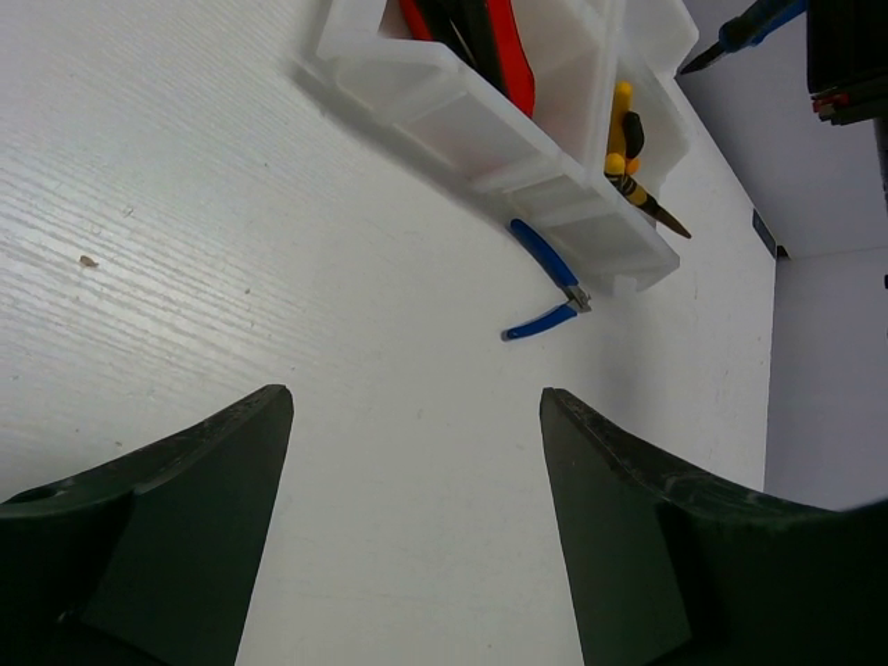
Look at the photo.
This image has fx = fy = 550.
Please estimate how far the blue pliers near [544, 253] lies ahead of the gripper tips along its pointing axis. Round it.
around 25 cm

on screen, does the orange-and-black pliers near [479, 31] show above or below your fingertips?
above

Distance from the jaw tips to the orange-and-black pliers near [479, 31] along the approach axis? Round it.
around 27 cm

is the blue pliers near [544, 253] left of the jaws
no

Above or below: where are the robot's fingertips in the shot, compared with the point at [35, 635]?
above

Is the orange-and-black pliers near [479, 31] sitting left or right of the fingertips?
right

